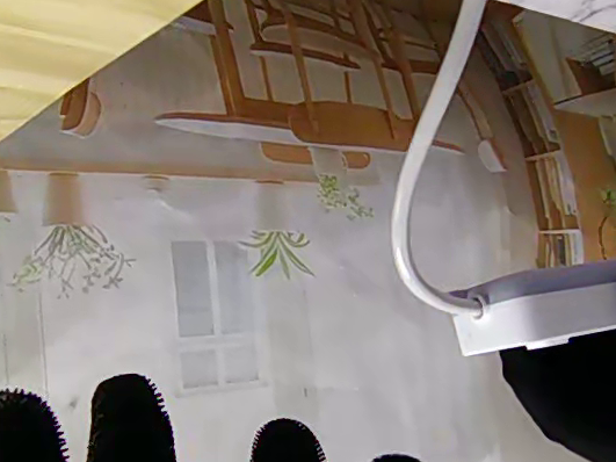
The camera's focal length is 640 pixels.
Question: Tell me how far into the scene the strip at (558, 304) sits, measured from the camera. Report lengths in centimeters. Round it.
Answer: 26 centimeters.

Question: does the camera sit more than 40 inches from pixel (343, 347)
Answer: no

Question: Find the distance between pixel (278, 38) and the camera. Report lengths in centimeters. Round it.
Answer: Its depth is about 77 centimeters.

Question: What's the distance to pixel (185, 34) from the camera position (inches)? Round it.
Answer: The depth is 28 inches.

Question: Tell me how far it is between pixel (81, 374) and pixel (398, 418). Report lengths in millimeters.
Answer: The distance is about 350 millimeters.

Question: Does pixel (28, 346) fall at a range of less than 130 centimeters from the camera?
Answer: yes

